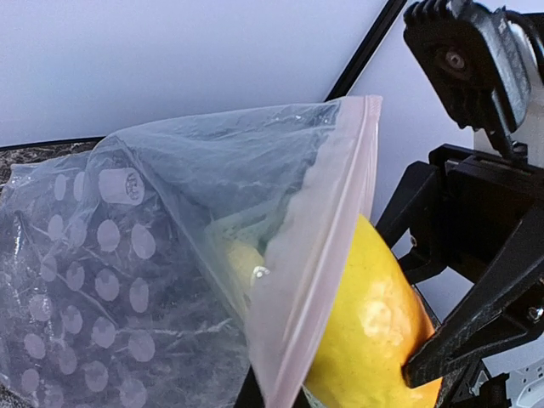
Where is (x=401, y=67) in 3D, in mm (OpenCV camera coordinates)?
(334, -335, 604)

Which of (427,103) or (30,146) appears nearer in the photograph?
(30,146)

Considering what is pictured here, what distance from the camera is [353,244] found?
0.083 m

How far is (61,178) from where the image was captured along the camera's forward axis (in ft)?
1.240

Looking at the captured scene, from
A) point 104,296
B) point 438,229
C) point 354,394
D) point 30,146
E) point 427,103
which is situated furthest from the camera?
point 427,103

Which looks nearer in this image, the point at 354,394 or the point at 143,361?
the point at 354,394

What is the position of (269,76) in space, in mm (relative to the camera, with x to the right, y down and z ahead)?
(9, -281, 600)

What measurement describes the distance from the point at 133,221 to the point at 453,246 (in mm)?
392

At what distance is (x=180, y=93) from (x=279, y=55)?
0.224m

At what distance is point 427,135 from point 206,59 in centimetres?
50.1

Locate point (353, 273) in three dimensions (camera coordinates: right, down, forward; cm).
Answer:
(2.5, 2.0, 8.0)

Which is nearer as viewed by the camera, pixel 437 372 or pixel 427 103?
pixel 437 372

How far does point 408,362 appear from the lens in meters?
0.079

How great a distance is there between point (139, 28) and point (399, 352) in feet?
1.659

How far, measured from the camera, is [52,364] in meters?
0.226

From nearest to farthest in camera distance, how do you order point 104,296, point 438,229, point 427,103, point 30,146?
point 438,229 < point 104,296 < point 30,146 < point 427,103

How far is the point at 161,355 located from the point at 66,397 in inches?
4.93

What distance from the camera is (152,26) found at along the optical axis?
387 mm

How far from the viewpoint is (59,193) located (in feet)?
1.190

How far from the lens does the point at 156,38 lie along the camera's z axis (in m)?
0.407

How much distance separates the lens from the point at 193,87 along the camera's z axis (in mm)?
525

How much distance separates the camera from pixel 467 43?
0.215 feet

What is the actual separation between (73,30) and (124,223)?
0.309m
